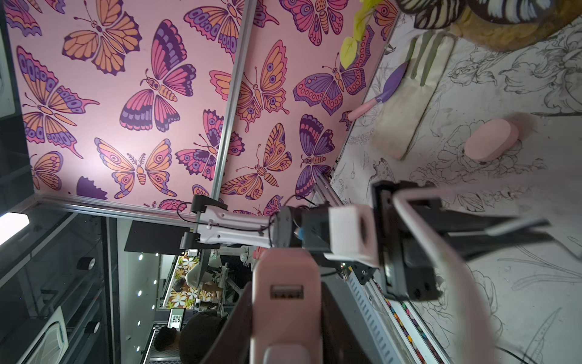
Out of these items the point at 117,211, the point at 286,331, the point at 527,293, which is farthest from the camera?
the point at 117,211

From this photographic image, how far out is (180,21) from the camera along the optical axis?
1.802ft

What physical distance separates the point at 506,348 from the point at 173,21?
0.88 m

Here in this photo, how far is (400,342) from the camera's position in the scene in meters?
0.39

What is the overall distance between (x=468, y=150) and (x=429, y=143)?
91mm

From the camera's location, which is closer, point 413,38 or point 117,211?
point 413,38

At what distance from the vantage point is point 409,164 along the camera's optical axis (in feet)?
1.44

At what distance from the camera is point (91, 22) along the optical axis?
0.53 metres

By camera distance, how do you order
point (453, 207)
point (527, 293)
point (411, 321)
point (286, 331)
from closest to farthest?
point (286, 331) < point (527, 293) < point (453, 207) < point (411, 321)

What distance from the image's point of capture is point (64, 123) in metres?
0.61

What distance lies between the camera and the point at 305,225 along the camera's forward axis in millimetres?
155

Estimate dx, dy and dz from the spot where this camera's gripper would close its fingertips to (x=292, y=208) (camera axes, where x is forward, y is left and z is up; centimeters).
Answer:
(16.2, -0.8, 1.5)

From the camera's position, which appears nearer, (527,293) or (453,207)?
(527,293)

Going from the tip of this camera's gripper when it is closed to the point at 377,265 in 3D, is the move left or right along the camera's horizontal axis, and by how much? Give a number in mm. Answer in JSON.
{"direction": "right", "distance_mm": 83}

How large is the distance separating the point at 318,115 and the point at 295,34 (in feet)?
0.79

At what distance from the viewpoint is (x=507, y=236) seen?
0.13m

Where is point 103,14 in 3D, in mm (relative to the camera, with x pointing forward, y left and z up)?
(522, 466, 391)

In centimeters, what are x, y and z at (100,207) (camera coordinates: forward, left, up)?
(72.9, 66.1, -9.8)

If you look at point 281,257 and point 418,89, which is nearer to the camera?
point 281,257

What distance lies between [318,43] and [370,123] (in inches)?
10.99

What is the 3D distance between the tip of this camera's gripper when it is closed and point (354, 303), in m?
0.52

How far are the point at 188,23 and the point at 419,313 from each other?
0.82m

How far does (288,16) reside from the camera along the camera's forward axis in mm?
580

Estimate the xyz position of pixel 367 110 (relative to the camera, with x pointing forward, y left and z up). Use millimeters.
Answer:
(604, -243, 187)

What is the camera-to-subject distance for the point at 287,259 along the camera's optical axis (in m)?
0.08

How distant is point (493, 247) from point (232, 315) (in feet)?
0.54

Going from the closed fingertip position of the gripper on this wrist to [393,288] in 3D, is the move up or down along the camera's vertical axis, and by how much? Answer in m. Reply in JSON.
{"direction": "down", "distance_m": 0.037}
